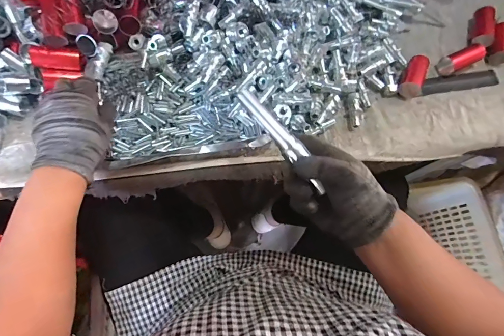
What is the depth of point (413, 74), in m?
0.465
